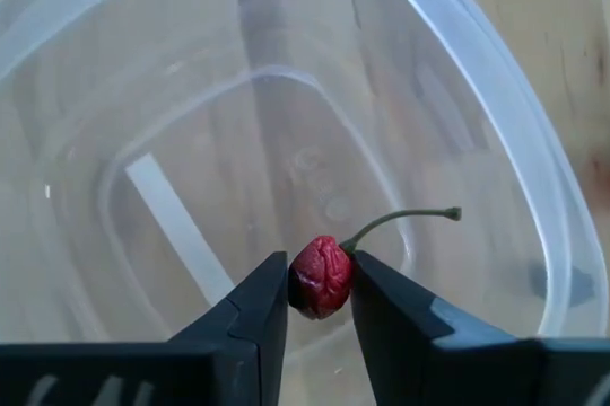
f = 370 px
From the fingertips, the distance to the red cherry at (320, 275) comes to 1.2cm.
